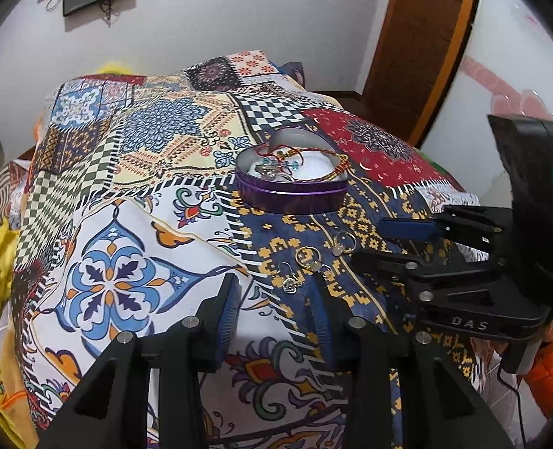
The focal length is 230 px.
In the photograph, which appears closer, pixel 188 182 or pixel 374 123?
pixel 188 182

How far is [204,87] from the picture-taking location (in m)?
0.534

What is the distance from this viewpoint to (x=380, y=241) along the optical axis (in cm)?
18.1

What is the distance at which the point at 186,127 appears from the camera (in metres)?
0.243

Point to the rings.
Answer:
[307, 258]

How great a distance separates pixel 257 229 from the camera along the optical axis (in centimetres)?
18.2

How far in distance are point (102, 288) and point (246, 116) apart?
269 mm

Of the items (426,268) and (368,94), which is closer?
(426,268)

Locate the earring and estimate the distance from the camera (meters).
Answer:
[289,280], 0.155 meters

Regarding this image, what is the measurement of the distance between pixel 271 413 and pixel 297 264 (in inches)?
4.15

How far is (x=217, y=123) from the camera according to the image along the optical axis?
261mm

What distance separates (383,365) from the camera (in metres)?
0.052

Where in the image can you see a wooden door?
[421,52]

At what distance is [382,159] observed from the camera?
25.4cm

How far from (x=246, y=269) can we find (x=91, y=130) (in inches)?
17.11

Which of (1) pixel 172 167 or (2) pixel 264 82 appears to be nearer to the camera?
(1) pixel 172 167

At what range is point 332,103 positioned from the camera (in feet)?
1.489

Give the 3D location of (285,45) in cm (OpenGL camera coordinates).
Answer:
(6.3, 124.5, -121.5)

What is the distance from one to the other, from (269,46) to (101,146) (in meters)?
1.470

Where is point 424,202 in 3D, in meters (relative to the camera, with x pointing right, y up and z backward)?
(0.156, 0.023, -0.202)
